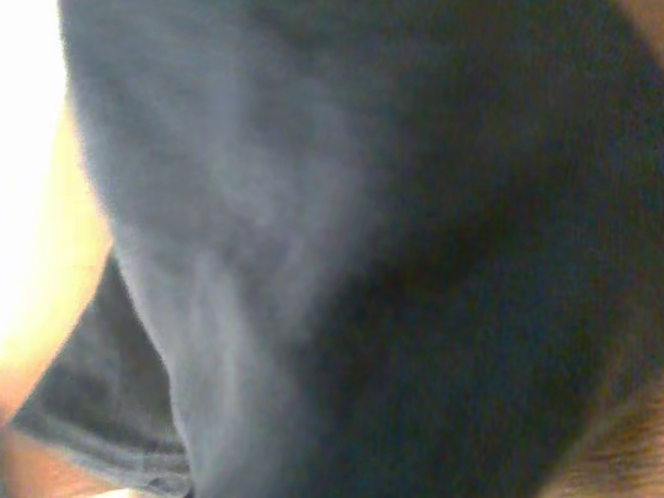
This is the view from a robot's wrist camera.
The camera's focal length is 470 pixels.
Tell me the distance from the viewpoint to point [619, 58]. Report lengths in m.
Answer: About 0.089 metres.
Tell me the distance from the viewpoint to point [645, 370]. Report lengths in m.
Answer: About 0.091 metres.
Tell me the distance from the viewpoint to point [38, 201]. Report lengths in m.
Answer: About 0.367 metres.
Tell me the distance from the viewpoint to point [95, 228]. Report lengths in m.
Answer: About 0.285 metres.
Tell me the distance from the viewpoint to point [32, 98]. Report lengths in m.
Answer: About 0.328 metres.
